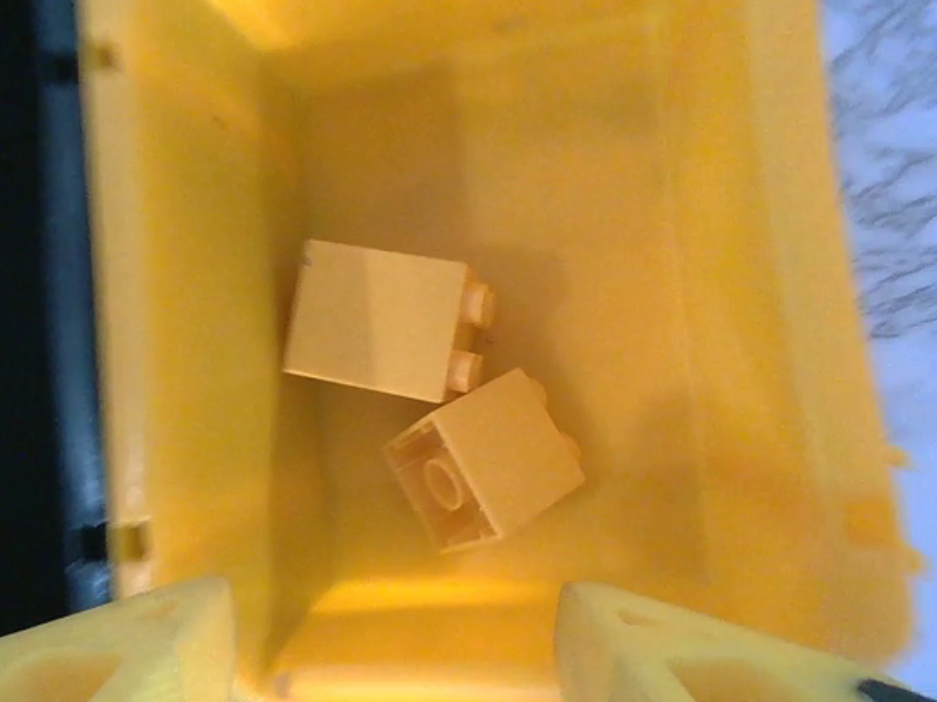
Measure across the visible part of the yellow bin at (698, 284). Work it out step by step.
True span ≈ 12.0 cm
Edges: (106, 350), (857, 305)
Span in the image = √((857 − 106)² + (350 − 305)²) = 752 px
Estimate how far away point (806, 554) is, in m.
0.10
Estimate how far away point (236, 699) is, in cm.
13.8
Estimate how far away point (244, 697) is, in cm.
13.9
